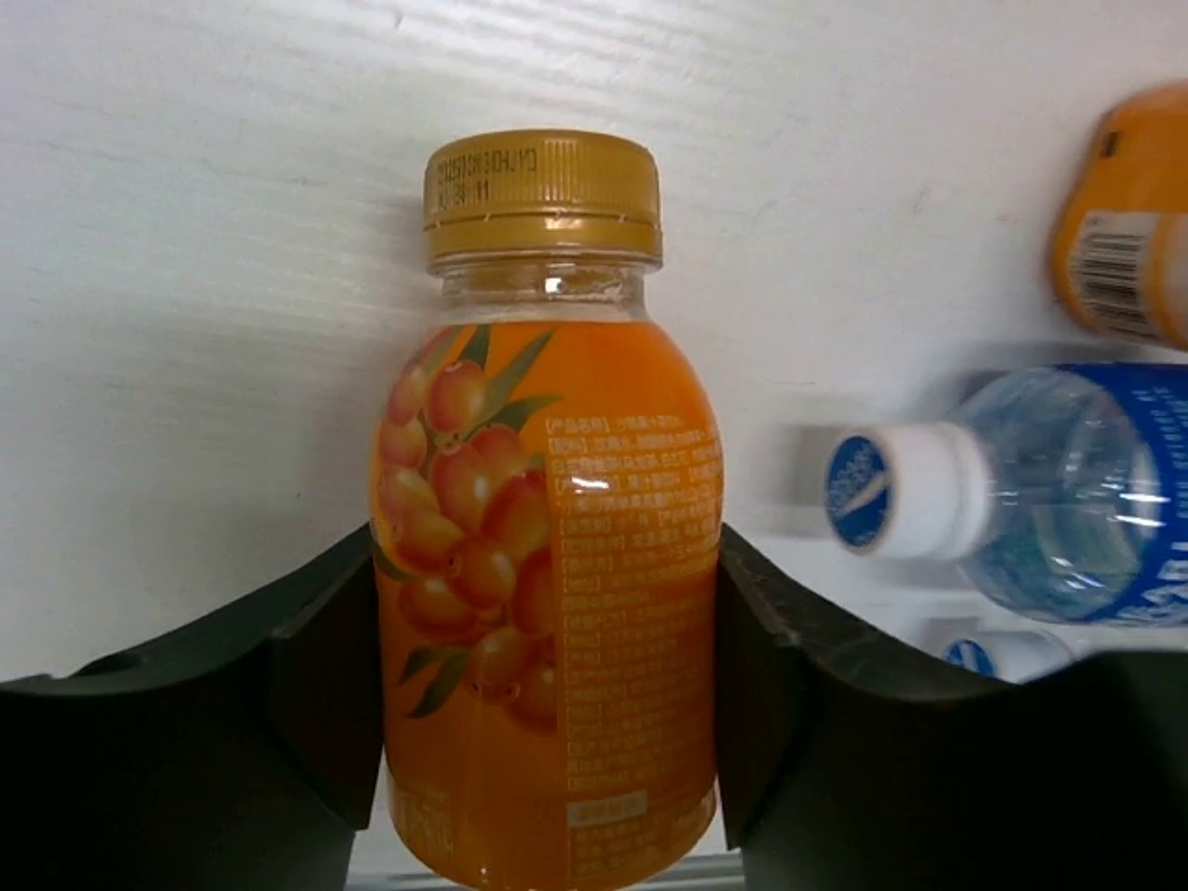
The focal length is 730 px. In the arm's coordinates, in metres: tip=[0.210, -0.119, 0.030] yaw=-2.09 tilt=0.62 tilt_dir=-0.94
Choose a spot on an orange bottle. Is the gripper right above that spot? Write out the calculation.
Orange bottle: at (1120, 245)
Where the gripper would land: (553, 534)
Gap right in the picture ≈ 0.133 m
Gap up in the picture ≈ 0.056 m
Picture right, in the arm's axes = (cos(yaw), sin(yaw)) = (cos(-2.09), sin(-2.09)) = (-0.496, -0.868)
Picture up, in the arm's axes = (-sin(yaw), cos(yaw)) = (0.868, -0.496)
Move = gap right × picture right + gap up × picture up = 0.133 × (-0.496, -0.868) + 0.056 × (0.868, -0.496) = (-0.017, -0.143) m
New position = tip + move = (0.210, -0.119) + (-0.017, -0.143) = (0.193, -0.262) m
Length of the move = √((-0.017)² + (-0.143)²) = 0.144 m
Lined up (within 0.02 m)? 0.144 ≥ 0.02, so no
